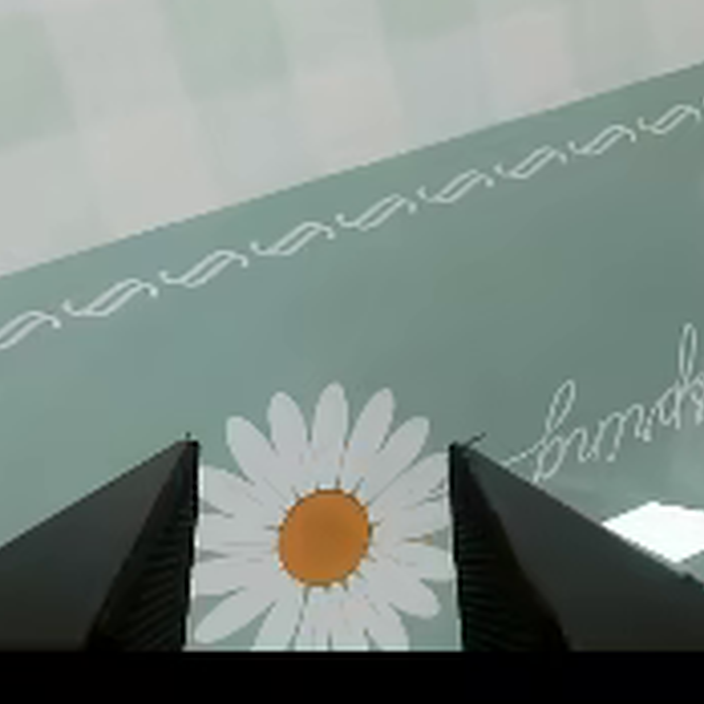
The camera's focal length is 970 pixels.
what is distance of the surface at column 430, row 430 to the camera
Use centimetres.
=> Around 38.8 centimetres
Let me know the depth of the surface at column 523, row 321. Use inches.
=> Around 15.6 inches
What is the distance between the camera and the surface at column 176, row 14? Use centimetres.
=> Around 33.0 centimetres
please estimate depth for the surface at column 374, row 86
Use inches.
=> Around 14.2 inches
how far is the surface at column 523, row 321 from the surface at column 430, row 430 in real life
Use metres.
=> Around 0.059 metres
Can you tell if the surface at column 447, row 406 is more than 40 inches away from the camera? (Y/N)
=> N
